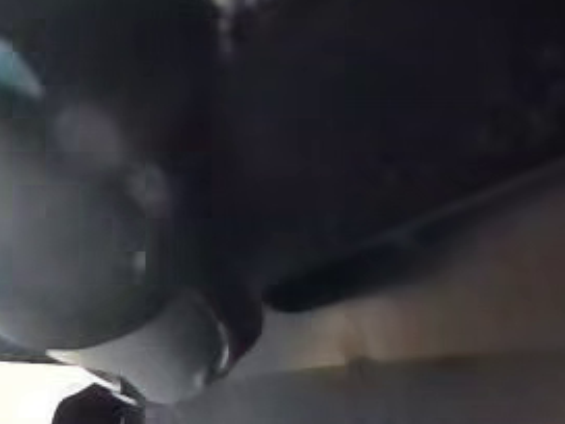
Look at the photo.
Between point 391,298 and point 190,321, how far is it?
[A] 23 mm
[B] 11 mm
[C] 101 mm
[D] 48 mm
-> [A] 23 mm
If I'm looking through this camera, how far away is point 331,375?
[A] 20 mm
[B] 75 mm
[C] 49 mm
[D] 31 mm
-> [B] 75 mm
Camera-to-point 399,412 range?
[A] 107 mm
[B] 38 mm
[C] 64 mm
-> [C] 64 mm
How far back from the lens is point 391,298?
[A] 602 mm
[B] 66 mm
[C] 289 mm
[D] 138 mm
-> [B] 66 mm
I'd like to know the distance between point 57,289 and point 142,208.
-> 11 mm
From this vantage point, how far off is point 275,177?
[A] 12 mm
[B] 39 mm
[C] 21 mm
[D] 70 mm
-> [D] 70 mm
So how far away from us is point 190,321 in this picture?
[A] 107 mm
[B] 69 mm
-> [B] 69 mm
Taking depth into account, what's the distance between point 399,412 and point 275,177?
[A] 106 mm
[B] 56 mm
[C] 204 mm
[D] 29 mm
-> [D] 29 mm
